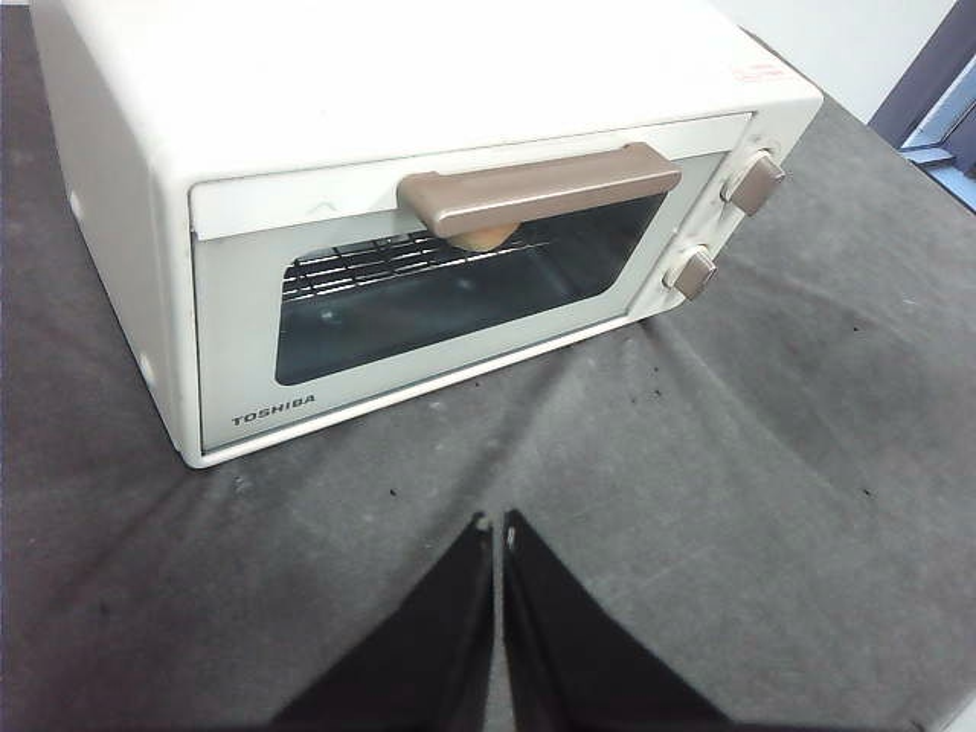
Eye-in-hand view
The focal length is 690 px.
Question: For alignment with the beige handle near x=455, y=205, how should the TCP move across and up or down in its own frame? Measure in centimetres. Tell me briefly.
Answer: You'd move 1.6cm left and 3.8cm up.

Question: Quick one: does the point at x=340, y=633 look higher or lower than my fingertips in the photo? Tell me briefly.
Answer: In the photo, the point at x=340, y=633 appears lower than the fingertips.

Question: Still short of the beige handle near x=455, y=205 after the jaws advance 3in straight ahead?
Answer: yes

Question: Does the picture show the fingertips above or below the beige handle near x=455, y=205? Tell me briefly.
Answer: In the picture, the fingertips are below the beige handle near x=455, y=205.

